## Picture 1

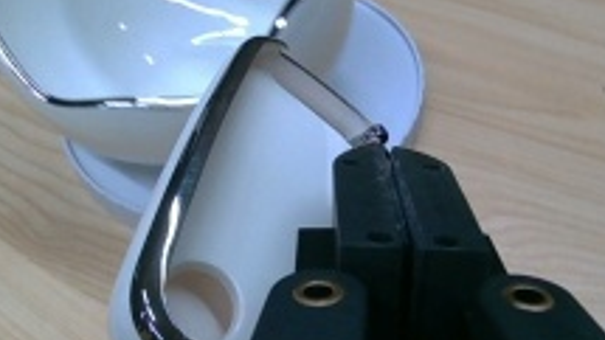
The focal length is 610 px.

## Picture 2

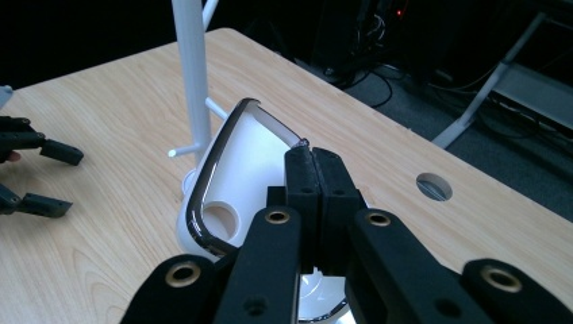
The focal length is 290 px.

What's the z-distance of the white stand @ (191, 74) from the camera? 23.6 cm
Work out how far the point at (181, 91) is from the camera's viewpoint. 48.5 cm
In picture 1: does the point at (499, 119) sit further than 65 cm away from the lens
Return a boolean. false
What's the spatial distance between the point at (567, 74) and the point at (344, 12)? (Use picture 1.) 13.7 cm
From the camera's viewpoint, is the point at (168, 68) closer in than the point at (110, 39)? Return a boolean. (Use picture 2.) true
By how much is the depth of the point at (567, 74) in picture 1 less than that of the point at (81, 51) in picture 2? 42.9 cm
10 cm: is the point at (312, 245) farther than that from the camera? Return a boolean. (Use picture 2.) false
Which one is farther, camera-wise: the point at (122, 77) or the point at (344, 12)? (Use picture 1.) the point at (122, 77)
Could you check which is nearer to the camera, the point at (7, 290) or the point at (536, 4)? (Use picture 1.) the point at (7, 290)
